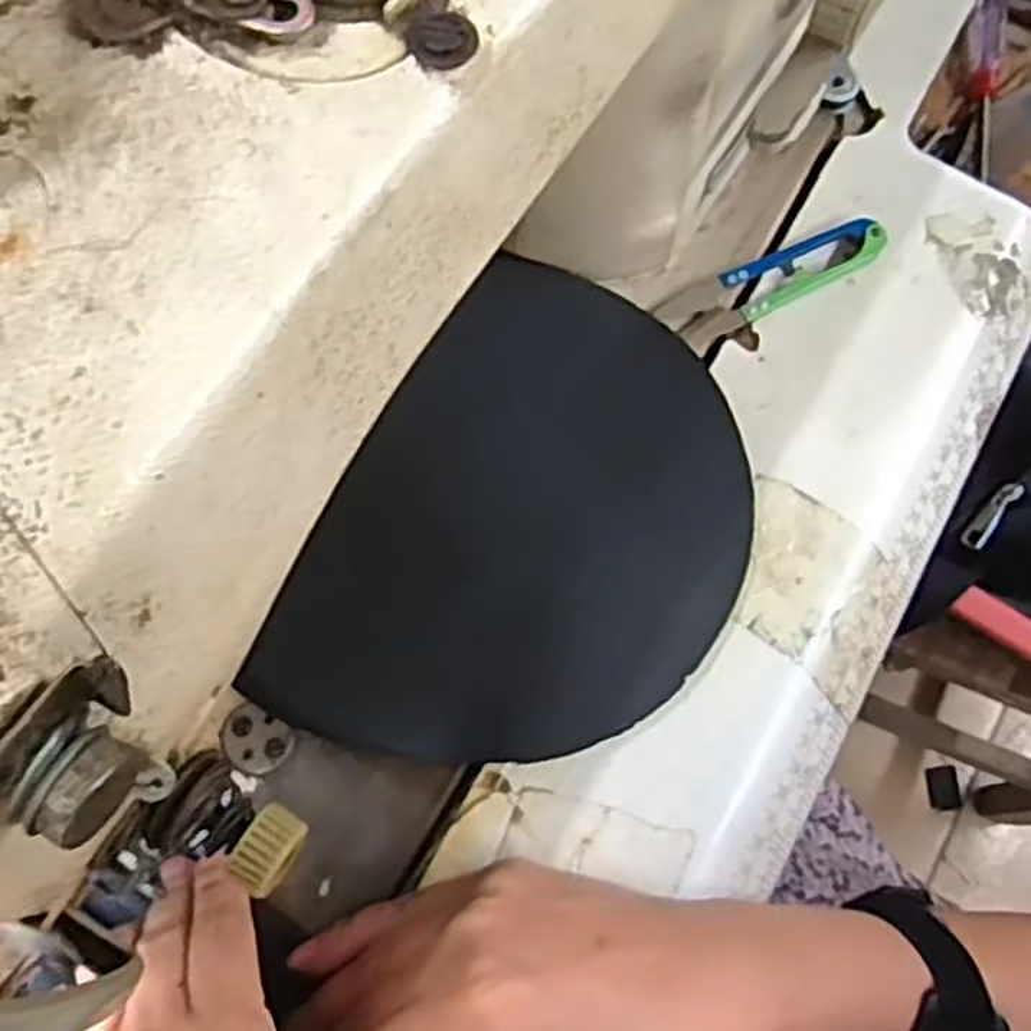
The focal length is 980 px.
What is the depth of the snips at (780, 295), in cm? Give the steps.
Opposite edges: (677, 330), (883, 227)
Real span ≈ 9.4 cm
Span in the image = √((883 - 677)² + (330 - 227)²) = 230 px
Depth = focal length × real span / span in the image = 980 × 9.4 / 230 = 40.1 cm
